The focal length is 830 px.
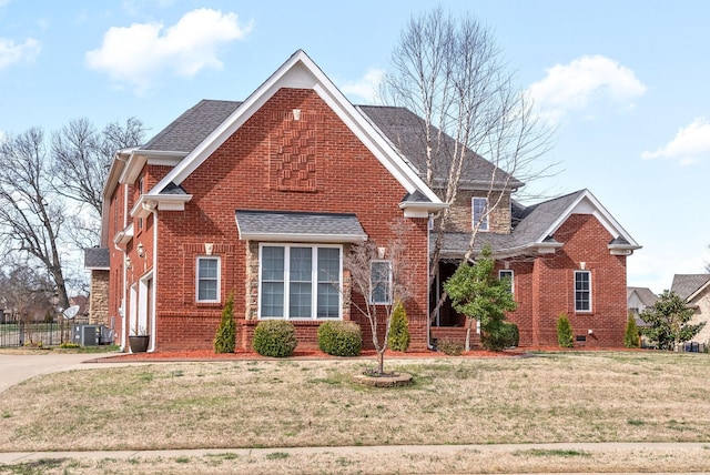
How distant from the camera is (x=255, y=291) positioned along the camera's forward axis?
23.7 m

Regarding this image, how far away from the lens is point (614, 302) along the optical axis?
33000mm

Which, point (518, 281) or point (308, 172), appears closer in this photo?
point (308, 172)

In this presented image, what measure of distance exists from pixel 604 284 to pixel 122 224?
65.7 feet

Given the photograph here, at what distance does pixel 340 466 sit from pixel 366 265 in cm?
1127

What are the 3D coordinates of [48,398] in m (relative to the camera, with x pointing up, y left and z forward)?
(-3.21, 6.09, 16.52)

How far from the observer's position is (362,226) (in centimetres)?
2497

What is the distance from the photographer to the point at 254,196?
24500mm

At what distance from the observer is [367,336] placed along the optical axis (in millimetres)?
25125

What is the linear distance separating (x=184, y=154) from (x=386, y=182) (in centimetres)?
674

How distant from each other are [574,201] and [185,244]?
1600cm

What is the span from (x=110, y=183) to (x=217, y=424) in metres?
26.4

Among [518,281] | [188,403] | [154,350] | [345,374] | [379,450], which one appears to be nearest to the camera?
[379,450]

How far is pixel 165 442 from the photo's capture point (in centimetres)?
1338

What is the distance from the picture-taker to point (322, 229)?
78.0ft

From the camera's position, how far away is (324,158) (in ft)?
82.0

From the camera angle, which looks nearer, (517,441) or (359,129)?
(517,441)

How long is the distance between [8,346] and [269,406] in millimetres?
24013

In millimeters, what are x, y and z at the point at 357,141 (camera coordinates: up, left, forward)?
(2910, -84, 25219)

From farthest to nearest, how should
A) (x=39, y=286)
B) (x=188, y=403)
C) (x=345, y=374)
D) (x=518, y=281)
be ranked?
1. (x=39, y=286)
2. (x=518, y=281)
3. (x=345, y=374)
4. (x=188, y=403)

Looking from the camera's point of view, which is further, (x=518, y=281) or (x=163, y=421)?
(x=518, y=281)

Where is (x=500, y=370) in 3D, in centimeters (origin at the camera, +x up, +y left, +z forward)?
(-317, -349, 1988)

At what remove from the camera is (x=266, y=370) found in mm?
19031
